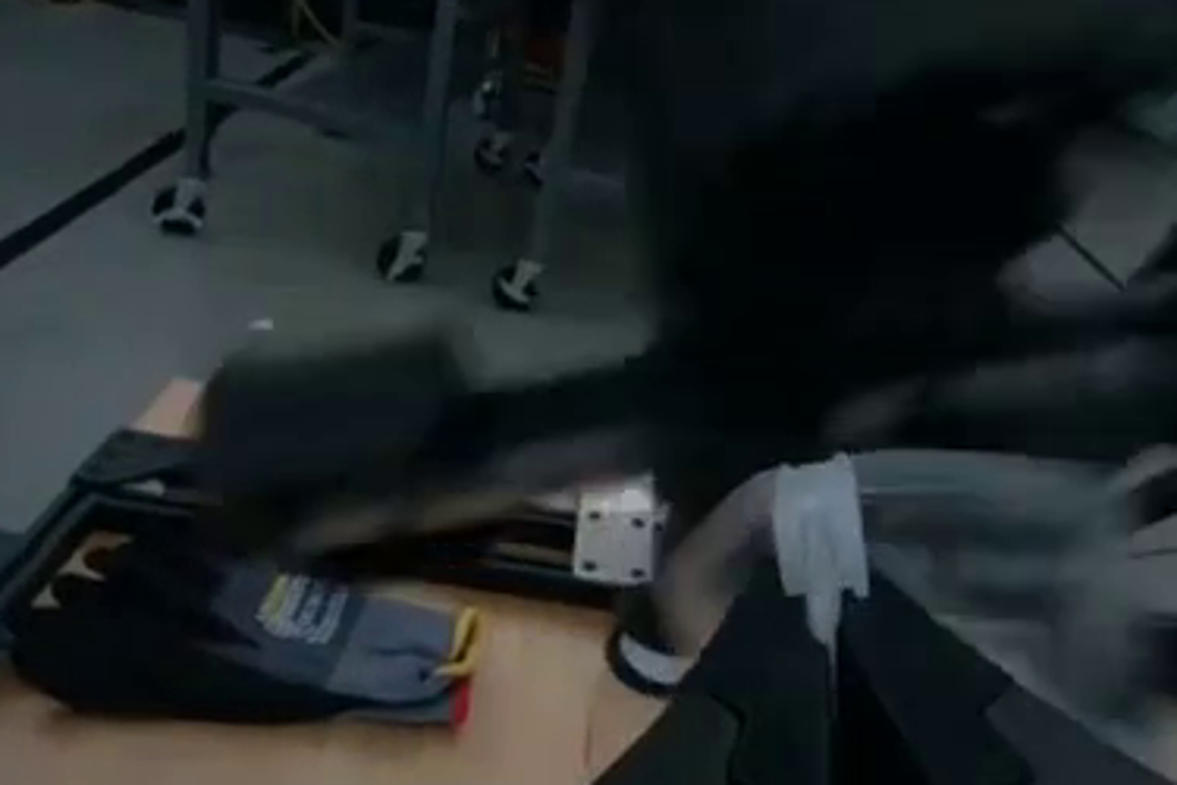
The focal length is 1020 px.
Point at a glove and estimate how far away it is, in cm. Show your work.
Position in the image: (177, 638)
Endpoints: (21, 622), (473, 649)
Apparent size = sqrt((473 - 21)^2 + (649 - 622)^2) = 453 px
True size ≈ 22.1 cm
Distance = focal length * true size / apparent size = 1020 * 22.1 / 453 = 49.8 cm
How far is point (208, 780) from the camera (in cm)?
46.8
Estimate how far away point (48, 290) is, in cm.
228.8
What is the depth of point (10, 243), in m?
2.429
